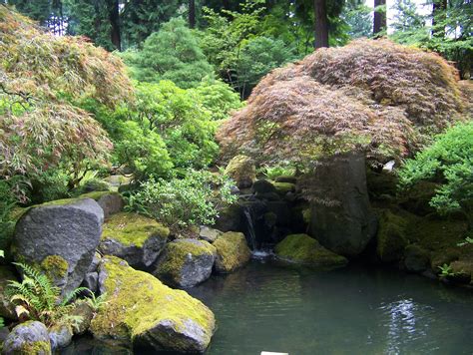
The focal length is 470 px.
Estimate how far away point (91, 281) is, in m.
6.879
